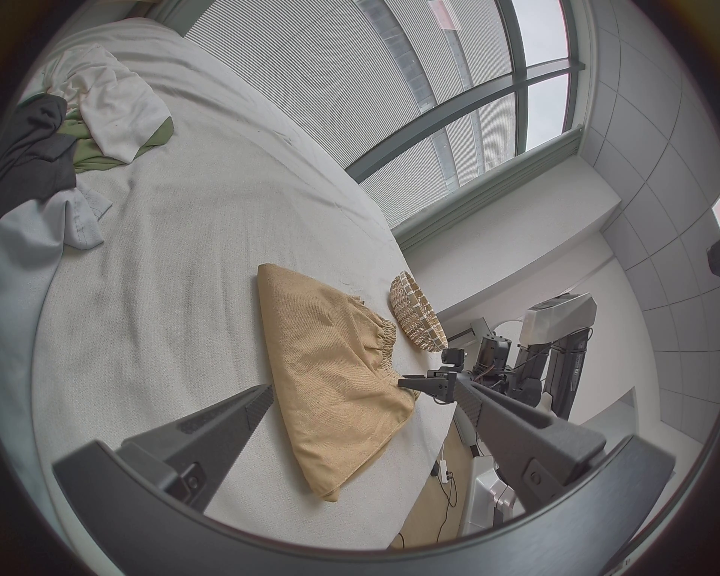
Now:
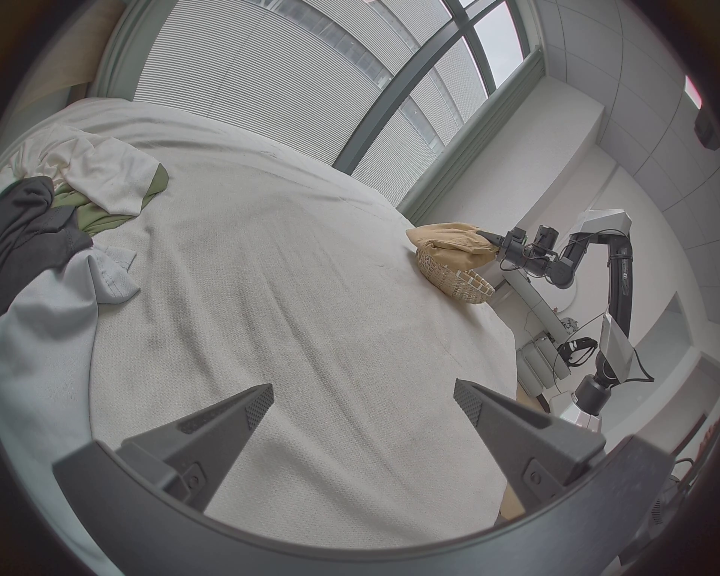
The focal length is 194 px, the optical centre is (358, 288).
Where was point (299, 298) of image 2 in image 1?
[247, 295]
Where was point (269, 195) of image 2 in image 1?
[263, 180]
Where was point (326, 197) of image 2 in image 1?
[322, 199]
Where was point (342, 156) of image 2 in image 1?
[358, 163]
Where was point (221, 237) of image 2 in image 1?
[195, 211]
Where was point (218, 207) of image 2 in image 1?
[205, 179]
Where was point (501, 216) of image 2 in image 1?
[486, 270]
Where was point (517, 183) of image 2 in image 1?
[512, 244]
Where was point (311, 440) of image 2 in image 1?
hidden
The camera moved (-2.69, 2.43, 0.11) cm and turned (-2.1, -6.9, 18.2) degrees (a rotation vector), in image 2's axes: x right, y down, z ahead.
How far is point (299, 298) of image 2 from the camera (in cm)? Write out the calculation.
In image 1: (247, 295)
Lens distortion: too large to triangulate
Estimated depth ≈ 21.3 cm
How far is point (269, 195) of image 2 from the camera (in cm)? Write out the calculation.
In image 1: (263, 180)
Lens distortion: too large to triangulate
Estimated depth ≈ 33.1 cm
